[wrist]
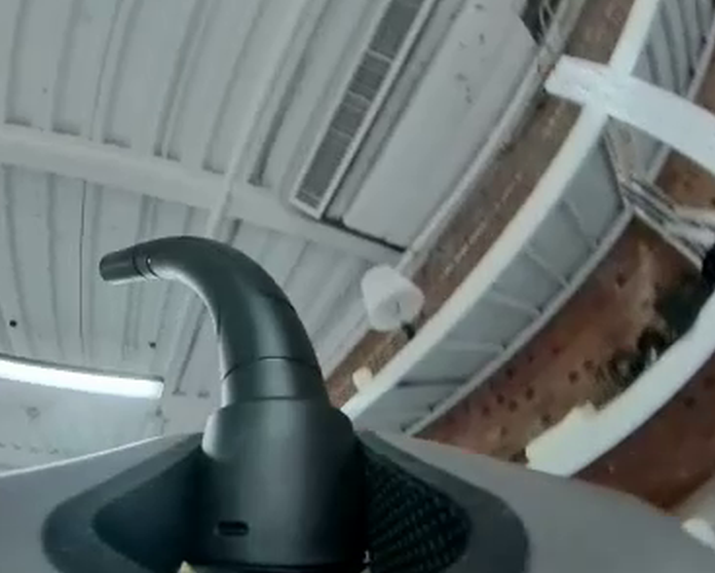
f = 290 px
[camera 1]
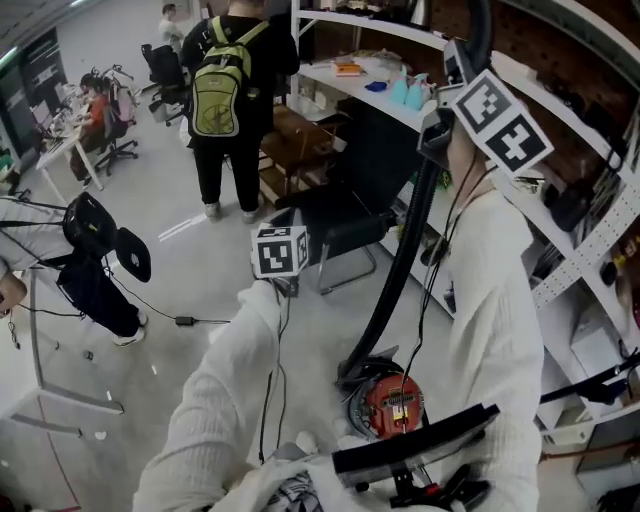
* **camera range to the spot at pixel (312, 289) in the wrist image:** 2.1 meters
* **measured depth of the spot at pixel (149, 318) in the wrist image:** 1.6 meters
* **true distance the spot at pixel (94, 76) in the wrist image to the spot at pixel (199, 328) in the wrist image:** 1.7 meters
